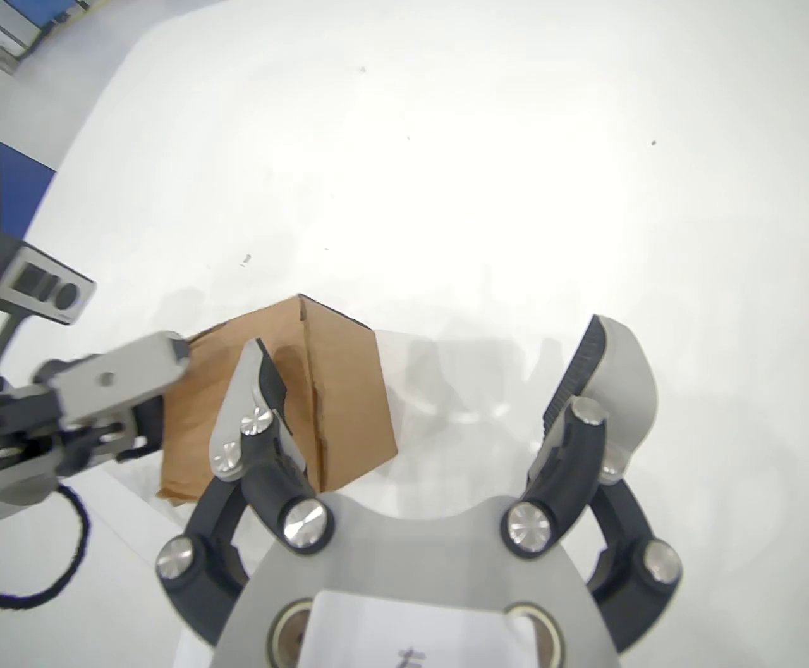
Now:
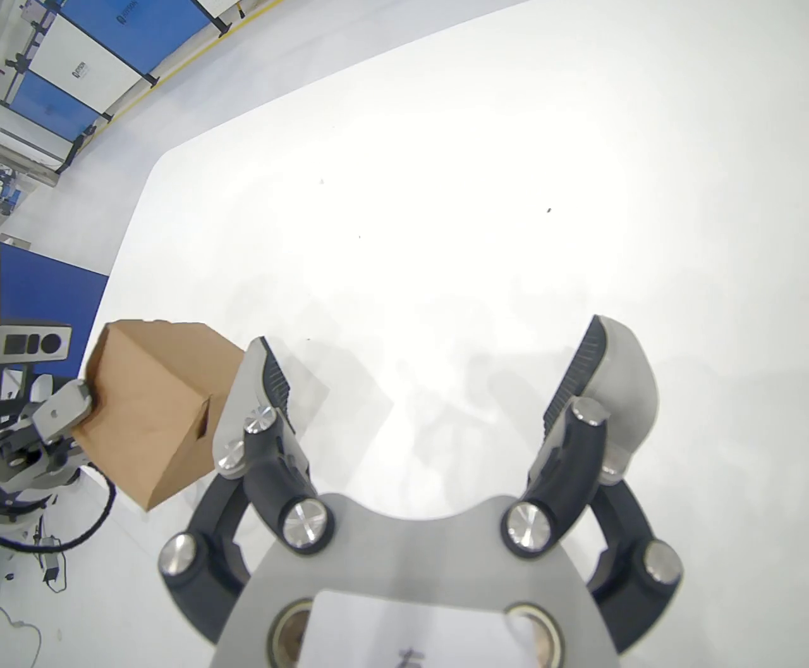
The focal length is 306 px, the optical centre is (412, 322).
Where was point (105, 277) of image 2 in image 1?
[52, 171]
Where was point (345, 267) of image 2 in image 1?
[387, 168]
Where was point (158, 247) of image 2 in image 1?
[132, 124]
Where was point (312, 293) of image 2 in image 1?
[339, 194]
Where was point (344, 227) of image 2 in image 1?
[390, 122]
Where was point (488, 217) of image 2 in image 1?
[583, 134]
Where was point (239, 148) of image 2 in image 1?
[256, 22]
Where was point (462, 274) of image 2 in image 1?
[545, 194]
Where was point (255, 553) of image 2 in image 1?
hidden
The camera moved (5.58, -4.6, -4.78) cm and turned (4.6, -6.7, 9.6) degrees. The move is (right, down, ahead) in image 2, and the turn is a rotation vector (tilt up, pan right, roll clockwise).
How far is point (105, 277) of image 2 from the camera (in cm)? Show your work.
In image 1: (52, 171)
Lens distortion: too large to triangulate
Depth by eye ≈ 107.4 cm
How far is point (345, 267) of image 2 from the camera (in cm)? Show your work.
In image 1: (387, 168)
Lens distortion: small
Without the rotation = (387, 168) rotated by (-4.6, 6.7, -9.6) degrees = (401, 202)
Disparity in y = 202 - 267 = -65 px
Pixels from centre = 202 - 322 = -120 px
Depth = (focal length * move down - pixels from centre * move ahead) / disparity = (306 * (-4.6) - (-120) * (-4.78)) / (-65) = (-1407.6 - 573.6) / (-65) = -1981.2 / (-65) = 30.5 cm
